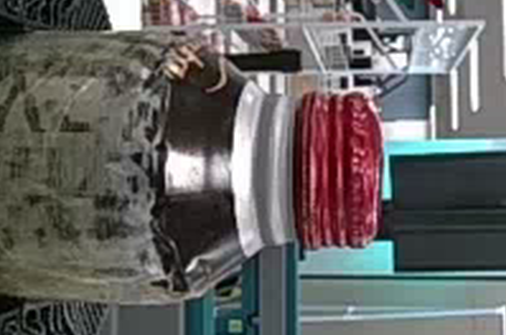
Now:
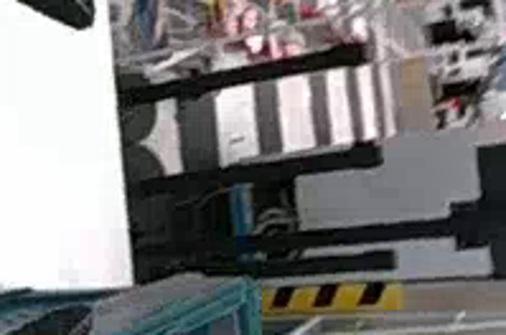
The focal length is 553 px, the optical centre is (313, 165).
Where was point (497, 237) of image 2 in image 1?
[402, 234]
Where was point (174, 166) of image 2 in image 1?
hidden
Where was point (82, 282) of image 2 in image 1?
hidden
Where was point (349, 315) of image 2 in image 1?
hidden
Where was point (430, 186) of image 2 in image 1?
hidden
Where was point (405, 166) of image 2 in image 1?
hidden
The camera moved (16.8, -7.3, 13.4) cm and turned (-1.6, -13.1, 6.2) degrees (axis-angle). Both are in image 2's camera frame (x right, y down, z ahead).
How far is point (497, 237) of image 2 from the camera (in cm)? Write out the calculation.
In image 1: (402, 234)
Lens distortion: small
Without the rotation = (402, 234) rotated by (1.6, 13.1, -6.2) degrees = (545, 205)
Shift in x = 545 - 497 = 48 px
Pixels from centre = 545 - 313 = 232 px
Depth = (focal length × move right - pixels from centre × move ahead) / shift = (553 × 16.8 - 232 × 13.4) / 48 = (9290.4 - 3108.8) / 48 = 6181.6 / 48 = 128.8 cm
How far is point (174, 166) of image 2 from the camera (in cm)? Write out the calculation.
In image 1: hidden, so can't triangulate
Depth ≈ 221.7 cm
